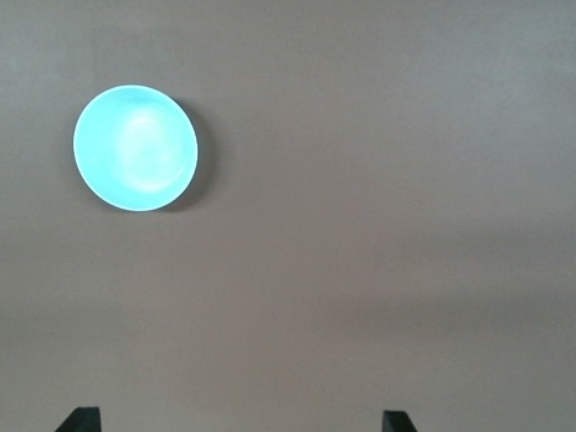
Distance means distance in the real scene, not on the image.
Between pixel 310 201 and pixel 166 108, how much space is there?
0.173 meters

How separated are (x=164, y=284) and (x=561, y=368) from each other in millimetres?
459

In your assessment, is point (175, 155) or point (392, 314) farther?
point (392, 314)

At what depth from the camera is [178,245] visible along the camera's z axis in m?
0.515

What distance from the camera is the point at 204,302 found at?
0.523 metres

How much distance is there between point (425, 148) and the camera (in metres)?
0.504

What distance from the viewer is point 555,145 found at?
1.663 ft

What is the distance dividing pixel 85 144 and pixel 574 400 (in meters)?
0.605

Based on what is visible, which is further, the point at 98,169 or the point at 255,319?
the point at 255,319

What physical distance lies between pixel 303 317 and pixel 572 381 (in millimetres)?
321

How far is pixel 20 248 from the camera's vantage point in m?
0.509

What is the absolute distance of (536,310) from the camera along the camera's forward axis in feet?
1.742

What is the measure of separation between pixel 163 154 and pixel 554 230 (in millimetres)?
422

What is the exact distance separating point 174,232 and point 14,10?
0.872 ft

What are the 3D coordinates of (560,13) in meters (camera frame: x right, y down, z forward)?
(0.268, -0.199, 0.488)

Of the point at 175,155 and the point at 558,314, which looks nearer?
the point at 175,155

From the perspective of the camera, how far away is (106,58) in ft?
1.591

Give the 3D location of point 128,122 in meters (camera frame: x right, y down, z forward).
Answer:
(-0.161, -0.094, 0.487)

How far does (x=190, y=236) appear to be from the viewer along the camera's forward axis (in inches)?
20.23

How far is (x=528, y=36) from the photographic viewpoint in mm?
490

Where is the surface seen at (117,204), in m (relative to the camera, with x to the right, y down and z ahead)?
(-0.170, -0.012, 0.475)
